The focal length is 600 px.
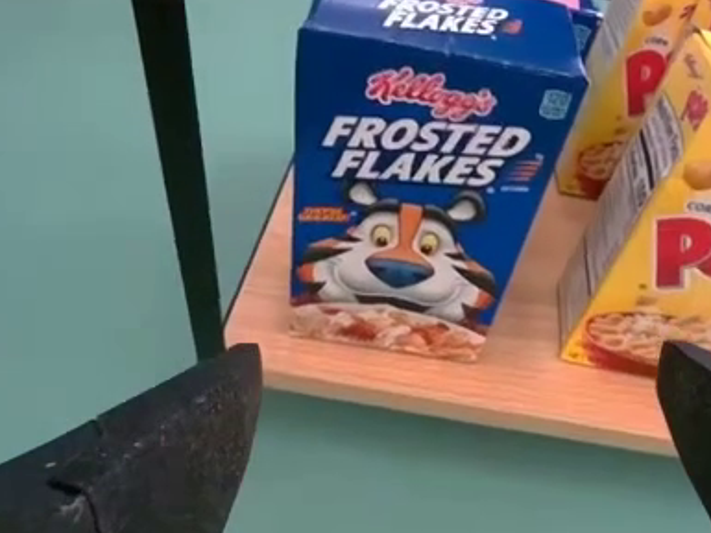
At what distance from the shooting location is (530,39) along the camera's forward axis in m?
0.15

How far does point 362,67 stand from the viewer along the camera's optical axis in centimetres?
15.2

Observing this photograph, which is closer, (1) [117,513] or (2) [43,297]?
(1) [117,513]

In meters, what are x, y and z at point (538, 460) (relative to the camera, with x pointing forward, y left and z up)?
(0.247, -0.079, -0.084)

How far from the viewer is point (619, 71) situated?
255mm

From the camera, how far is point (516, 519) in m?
0.23

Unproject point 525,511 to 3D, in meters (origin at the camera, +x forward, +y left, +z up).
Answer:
(0.231, -0.068, -0.099)

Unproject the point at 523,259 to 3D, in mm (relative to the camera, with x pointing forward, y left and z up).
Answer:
(270, -78, 3)

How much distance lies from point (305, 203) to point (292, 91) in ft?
0.93

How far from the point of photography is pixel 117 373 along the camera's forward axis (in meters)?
0.26

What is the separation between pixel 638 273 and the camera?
0.19 meters

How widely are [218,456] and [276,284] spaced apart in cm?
16.0

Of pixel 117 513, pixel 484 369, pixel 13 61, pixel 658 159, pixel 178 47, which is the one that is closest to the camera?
pixel 117 513

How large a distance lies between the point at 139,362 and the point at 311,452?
8.6cm

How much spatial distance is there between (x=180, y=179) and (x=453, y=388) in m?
0.12

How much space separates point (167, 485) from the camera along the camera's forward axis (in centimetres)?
7.6

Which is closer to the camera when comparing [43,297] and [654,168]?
[654,168]

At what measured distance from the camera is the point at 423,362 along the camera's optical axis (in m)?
0.22

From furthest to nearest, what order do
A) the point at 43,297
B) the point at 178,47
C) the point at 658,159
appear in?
the point at 43,297, the point at 658,159, the point at 178,47

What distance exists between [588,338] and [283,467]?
0.13 metres

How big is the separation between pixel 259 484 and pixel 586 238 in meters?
0.16

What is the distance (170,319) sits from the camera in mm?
286

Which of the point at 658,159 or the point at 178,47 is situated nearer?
the point at 178,47
